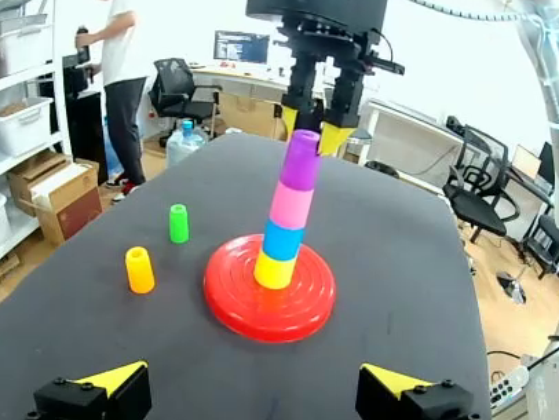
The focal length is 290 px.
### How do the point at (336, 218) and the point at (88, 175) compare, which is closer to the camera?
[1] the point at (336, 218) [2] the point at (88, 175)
1

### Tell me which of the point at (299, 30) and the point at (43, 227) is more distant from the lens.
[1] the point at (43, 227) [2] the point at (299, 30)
1

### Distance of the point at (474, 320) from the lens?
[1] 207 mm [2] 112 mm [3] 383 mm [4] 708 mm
3

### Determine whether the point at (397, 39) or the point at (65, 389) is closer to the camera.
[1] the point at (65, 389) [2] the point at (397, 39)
1

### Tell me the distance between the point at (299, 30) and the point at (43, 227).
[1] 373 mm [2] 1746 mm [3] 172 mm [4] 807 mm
2

